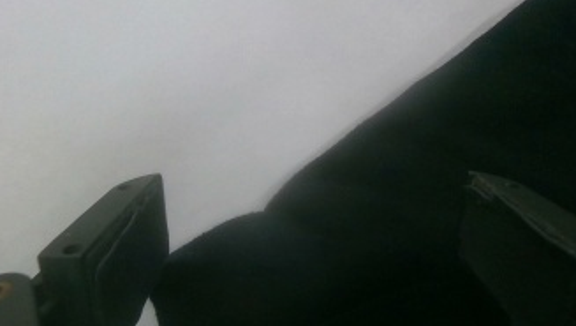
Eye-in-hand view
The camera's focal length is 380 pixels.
- How far is it from pixel (76, 207) over to pixel (524, 115)?
Options: 17.7 centimetres | 27.6 centimetres
- 17.7 centimetres
- Between pixel (0, 164) and pixel (531, 319), how far is it?
Options: 34.6 centimetres | 17.2 centimetres
- 17.2 centimetres
- I want to know how far pixel (531, 319) is from the camera.
Options: 2.0 centimetres | 1.0 centimetres | 3.8 centimetres | 7.2 centimetres
- 7.2 centimetres
- Pixel (4, 152) to pixel (4, 210), how far?
Options: 5.0 centimetres | 0.7 centimetres | 2.6 centimetres | 1.4 centimetres
- 2.6 centimetres
